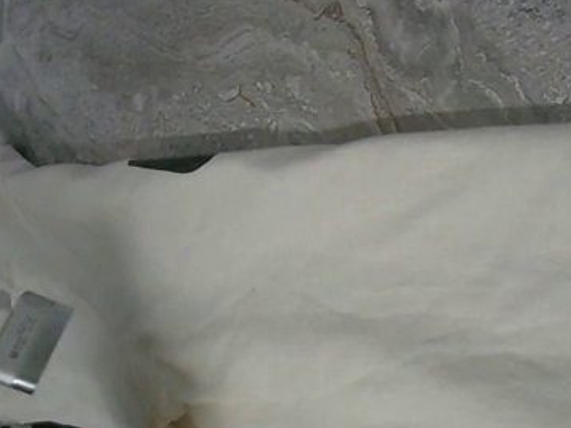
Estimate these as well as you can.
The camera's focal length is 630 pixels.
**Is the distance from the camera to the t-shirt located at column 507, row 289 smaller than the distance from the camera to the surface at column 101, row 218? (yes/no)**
Yes.

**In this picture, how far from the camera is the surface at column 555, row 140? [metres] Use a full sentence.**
Looking through the camera, the surface at column 555, row 140 is about 0.177 m away.

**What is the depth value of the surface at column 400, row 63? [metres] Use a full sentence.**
Measured from the camera, the surface at column 400, row 63 is 0.219 m away.

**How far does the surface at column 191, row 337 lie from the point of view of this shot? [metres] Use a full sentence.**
The range from the camera to the surface at column 191, row 337 is 0.326 m.

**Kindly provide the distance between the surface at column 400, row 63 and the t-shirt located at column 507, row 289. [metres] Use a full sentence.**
The direct distance between the surface at column 400, row 63 and the t-shirt located at column 507, row 289 works out to 0.086 m.

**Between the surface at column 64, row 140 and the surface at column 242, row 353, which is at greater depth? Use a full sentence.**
Between the surface at column 64, row 140 and the surface at column 242, row 353, the greater distance from the camera belongs to the surface at column 64, row 140.

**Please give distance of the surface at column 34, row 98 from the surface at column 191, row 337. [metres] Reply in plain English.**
Straight-line distance, the surface at column 34, row 98 to the surface at column 191, row 337: 0.235 m.

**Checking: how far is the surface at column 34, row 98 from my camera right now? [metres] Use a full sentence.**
The distance between the lens and the surface at column 34, row 98 is 0.463 m.

